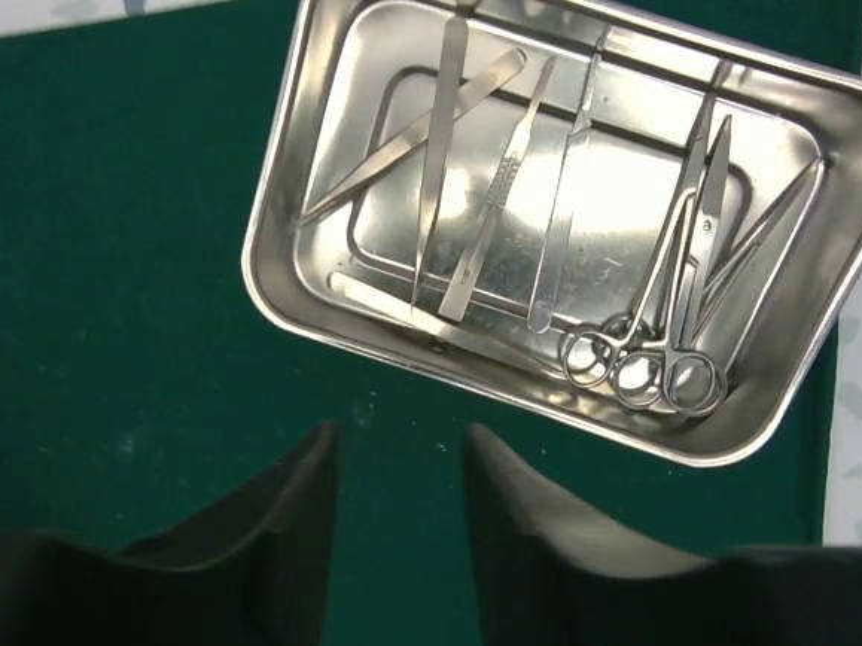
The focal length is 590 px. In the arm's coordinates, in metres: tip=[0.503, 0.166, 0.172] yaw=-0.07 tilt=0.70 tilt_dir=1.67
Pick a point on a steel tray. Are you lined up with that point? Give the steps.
Steel tray: at (365, 58)
Where the gripper would land if it went straight down: (443, 345)
Offset right in the image ~ -0.038 m
Offset up in the image ~ 0.135 m
Image right, in the arm's axes = (cos(yaw), sin(yaw)) = (cos(-0.07), sin(-0.07)) = (0.998, -0.070)
Image up, in the arm's axes = (-sin(yaw), cos(yaw)) = (0.070, 0.998)
Move = offset right * image right + offset up * image up = -0.038 * (0.998, -0.070) + 0.135 * (0.070, 0.998) = (-0.028, 0.137) m
Target = tip + move = (0.503, 0.166) + (-0.028, 0.137) = (0.475, 0.303) m
Length of the move = sqrt((-0.028)**2 + 0.137**2) = 0.140 m
Lined up (within 0.02 m)? 0.140 >= 0.02, so no
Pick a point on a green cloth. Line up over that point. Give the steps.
Green cloth: at (106, 383)
Where the gripper would land if it went straight down: (443, 345)
Offset right in the image ~ -0.191 m
Offset up in the image ~ -0.025 m
Image right, in the arm's axes = (cos(yaw), sin(yaw)) = (cos(-0.07), sin(-0.07)) = (0.998, -0.070)
Image up, in the arm's axes = (-sin(yaw), cos(yaw)) = (0.070, 0.998)
Move = offset right * image right + offset up * image up = -0.191 * (0.998, -0.070) + (-0.025) * (0.070, 0.998) = (-0.192, -0.012) m
Target = tip + move = (0.503, 0.166) + (-0.192, -0.012) = (0.311, 0.154) m
Length of the move = sqrt((-0.192)**2 + (-0.012)**2) = 0.192 m
Lined up to begin with (within 0.02 m)? 0.192 >= 0.02, so no
